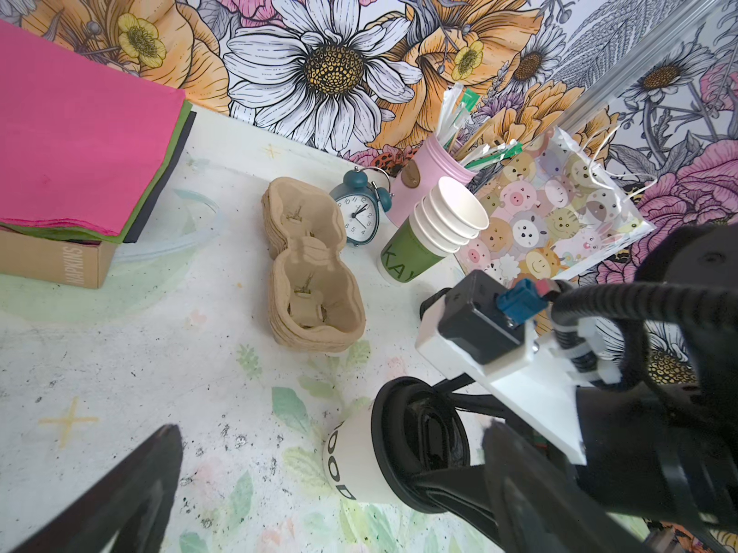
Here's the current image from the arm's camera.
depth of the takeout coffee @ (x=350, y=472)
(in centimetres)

about 26.4 centimetres

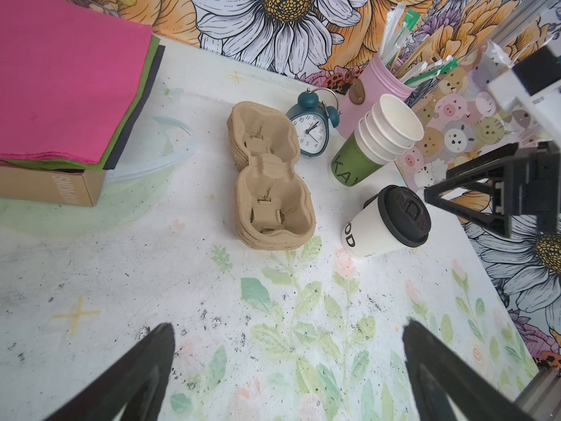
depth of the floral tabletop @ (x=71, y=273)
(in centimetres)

about 23.9 centimetres

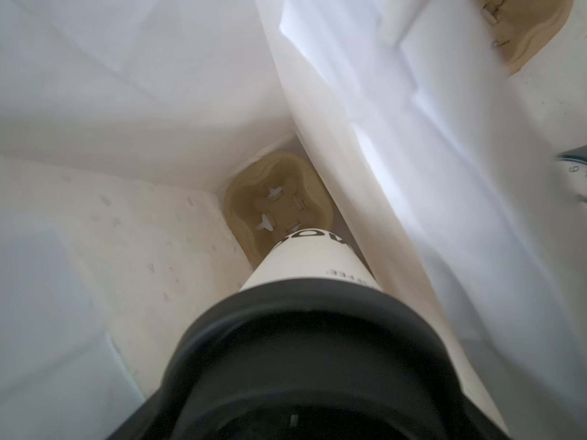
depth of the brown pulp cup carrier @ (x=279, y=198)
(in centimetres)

about 27.0 centimetres

